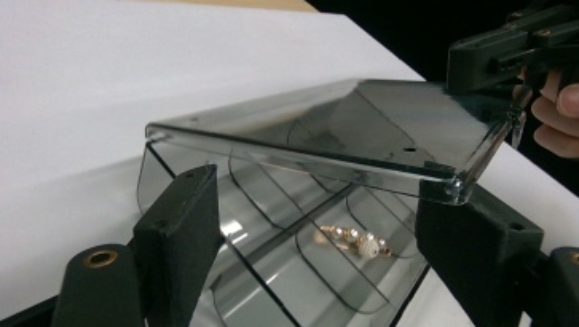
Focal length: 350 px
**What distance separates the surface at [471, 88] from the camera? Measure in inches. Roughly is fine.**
~7 inches.

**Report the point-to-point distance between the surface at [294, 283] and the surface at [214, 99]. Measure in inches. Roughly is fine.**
~6 inches.

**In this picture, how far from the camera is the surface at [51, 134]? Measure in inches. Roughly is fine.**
~7 inches.

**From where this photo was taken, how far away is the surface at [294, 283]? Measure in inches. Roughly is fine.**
~7 inches.

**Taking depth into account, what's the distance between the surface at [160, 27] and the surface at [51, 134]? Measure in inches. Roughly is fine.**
~6 inches.

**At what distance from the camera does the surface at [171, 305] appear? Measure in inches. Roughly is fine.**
~3 inches.

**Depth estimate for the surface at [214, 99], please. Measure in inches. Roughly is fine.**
~11 inches.

